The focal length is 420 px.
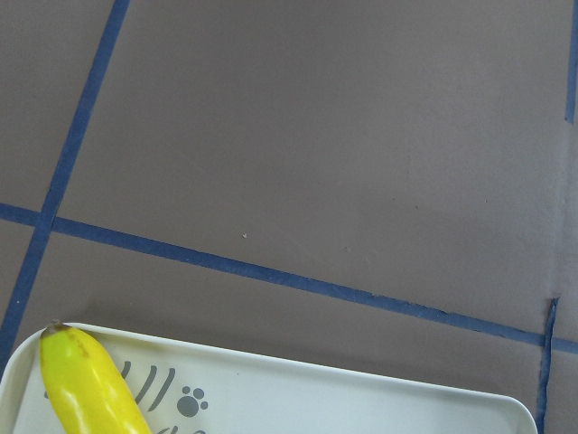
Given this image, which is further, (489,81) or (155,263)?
(489,81)

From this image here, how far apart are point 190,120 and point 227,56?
59mm

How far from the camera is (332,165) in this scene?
1.079 ft

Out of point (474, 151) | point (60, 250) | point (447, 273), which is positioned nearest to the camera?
point (60, 250)

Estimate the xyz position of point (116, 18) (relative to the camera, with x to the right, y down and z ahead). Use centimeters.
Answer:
(-12.5, -14.4, 30.2)

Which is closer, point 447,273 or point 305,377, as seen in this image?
point 305,377

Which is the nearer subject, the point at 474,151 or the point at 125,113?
the point at 125,113

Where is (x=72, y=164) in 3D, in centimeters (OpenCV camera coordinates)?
(-14.5, -3.7, 28.1)

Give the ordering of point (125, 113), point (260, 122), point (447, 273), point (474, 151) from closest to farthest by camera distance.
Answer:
point (125, 113), point (260, 122), point (447, 273), point (474, 151)

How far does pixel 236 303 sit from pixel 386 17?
26.9 centimetres

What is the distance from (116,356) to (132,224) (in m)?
0.09

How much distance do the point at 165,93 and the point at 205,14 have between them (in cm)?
7.1

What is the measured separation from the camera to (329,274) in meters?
0.32

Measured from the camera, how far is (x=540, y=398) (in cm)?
34.8

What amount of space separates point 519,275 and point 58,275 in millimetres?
357

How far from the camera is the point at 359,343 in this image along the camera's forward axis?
0.32m

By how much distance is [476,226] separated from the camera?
13.97 inches

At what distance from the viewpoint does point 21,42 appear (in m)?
0.28

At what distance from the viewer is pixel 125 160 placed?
11.42 inches

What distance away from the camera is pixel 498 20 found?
0.39 m

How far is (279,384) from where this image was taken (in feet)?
0.96

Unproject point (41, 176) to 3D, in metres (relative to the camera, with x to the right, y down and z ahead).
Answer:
(-0.163, -0.028, 0.275)

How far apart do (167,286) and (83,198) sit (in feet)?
0.27
